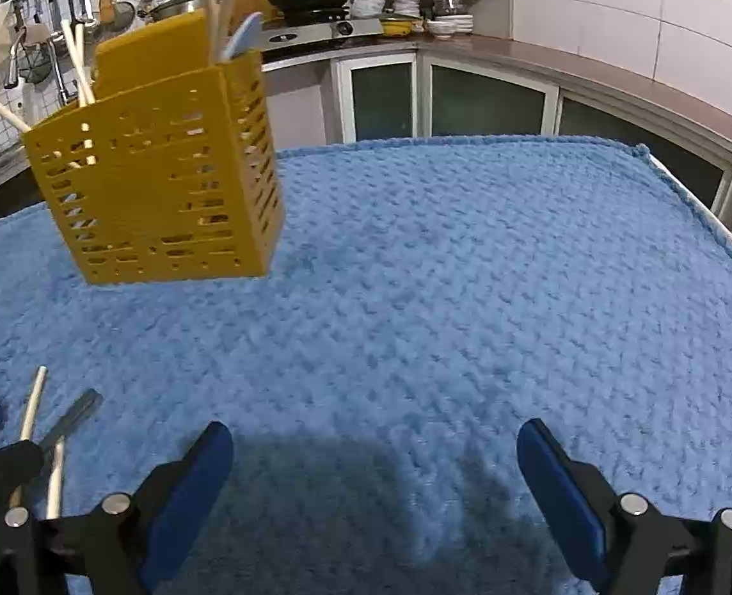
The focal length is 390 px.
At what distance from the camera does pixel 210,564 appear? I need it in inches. around 4.6 in
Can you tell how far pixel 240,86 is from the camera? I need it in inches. around 7.1 in
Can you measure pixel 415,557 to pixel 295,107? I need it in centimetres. around 123.6 cm
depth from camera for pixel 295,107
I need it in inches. around 44.0 in
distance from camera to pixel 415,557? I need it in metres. around 0.118 m
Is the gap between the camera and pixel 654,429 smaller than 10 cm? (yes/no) no
